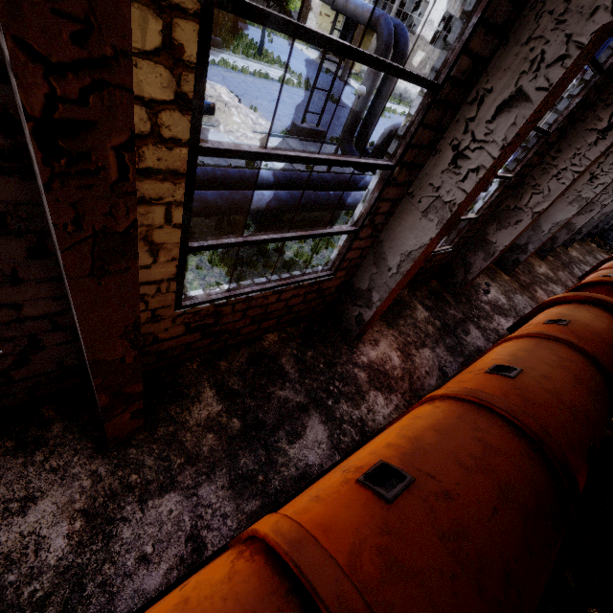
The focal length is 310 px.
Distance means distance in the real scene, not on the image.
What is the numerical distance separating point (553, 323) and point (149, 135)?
7.79 meters

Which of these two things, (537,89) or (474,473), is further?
(537,89)

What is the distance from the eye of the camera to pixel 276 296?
5020 mm

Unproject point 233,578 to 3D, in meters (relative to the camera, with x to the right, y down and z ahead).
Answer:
(-0.54, 2.00, 2.26)

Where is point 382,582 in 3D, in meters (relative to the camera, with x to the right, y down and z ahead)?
(0.54, 1.95, 2.17)

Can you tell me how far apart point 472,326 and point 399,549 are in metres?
7.75

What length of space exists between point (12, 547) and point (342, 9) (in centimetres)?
1658

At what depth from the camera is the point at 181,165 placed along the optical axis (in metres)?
2.55

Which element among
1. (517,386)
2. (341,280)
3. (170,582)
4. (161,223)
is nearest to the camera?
(161,223)

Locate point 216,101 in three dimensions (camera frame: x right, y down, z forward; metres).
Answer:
(-3.61, -8.28, 12.35)

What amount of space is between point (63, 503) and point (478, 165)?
6.42 metres

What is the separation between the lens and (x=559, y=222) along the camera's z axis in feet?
34.3

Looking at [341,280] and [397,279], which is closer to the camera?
[397,279]

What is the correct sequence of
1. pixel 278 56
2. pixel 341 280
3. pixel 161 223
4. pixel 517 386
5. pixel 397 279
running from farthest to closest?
pixel 278 56 > pixel 341 280 > pixel 397 279 > pixel 517 386 > pixel 161 223

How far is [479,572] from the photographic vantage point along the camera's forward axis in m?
2.41

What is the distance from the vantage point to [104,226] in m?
1.75

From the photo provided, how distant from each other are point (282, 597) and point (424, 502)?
54.6 inches

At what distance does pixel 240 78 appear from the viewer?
60.7ft

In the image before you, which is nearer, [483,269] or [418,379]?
[418,379]

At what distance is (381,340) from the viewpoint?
7.06 meters

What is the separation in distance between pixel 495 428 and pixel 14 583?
519 cm

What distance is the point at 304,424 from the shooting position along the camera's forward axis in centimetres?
504

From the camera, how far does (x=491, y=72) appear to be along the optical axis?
3680 millimetres
